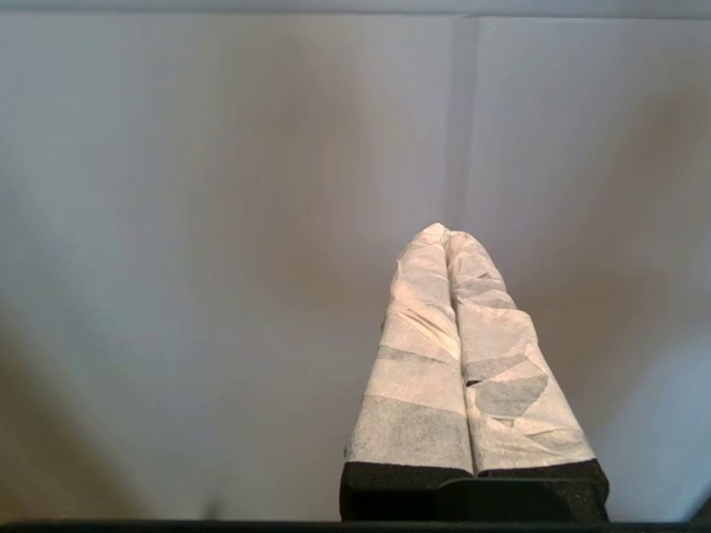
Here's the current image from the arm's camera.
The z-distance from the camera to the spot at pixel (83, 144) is 18.6 inches.
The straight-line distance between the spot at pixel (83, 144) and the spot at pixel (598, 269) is 21.4 inches.
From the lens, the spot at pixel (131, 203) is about 20.2 inches away.
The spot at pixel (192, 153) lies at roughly 18.6 inches from the camera.
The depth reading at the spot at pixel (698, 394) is 26.4 inches.
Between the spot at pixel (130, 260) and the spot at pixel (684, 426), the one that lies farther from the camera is the spot at pixel (684, 426).
